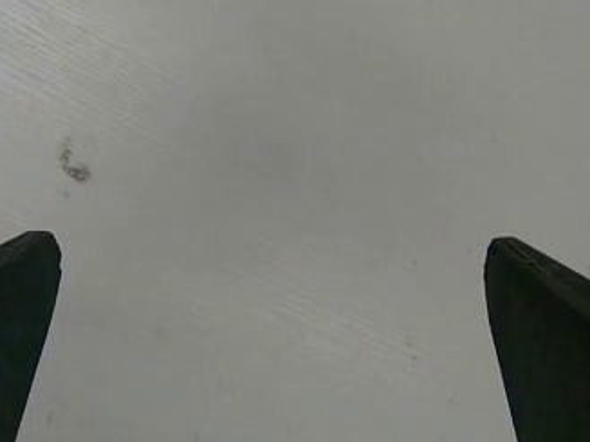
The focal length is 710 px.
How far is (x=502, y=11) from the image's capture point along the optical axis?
1.483 ft

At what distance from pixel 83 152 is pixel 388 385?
208mm

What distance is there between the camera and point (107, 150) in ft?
1.14

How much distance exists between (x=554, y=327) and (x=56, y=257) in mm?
100

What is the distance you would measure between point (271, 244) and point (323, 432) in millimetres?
104

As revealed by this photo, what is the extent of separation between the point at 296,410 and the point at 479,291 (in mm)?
134

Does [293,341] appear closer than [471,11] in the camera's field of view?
Yes

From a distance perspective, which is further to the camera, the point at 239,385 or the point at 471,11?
the point at 471,11

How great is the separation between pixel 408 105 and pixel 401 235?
7.8 cm

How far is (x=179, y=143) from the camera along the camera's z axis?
0.36 meters

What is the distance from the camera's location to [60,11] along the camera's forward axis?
343mm

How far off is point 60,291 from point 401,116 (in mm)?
214

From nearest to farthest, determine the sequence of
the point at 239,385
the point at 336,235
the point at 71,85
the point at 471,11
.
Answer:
1. the point at 71,85
2. the point at 239,385
3. the point at 336,235
4. the point at 471,11

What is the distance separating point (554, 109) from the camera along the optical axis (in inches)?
18.25

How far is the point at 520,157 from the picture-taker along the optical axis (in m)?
0.45

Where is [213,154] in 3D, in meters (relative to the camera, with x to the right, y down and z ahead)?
(-0.043, -0.035, 0.370)

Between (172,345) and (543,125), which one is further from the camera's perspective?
(543,125)

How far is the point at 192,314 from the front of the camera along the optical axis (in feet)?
1.18

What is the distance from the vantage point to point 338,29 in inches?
15.88

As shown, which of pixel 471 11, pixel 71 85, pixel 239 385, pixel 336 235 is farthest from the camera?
pixel 471 11

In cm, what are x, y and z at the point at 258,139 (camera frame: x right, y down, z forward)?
(-1.9, -4.4, 38.0)

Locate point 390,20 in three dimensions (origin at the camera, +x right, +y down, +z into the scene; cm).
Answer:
(5.8, -12.1, 41.8)

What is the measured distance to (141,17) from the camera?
1.177ft
